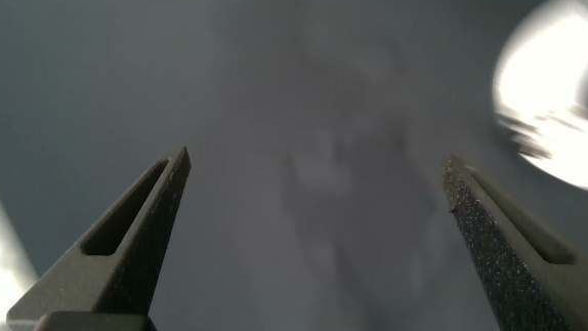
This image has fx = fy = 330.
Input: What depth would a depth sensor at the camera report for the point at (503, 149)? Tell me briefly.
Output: 266mm or so.
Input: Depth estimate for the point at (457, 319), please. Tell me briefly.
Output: The depth is 290mm.
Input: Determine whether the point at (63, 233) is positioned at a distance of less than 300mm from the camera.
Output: No.
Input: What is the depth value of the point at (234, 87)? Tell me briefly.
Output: 301mm or so.
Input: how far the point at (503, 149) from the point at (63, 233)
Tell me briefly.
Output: Roughly 439mm in a straight line.
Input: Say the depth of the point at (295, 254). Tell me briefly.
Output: Somewhere near 311mm.
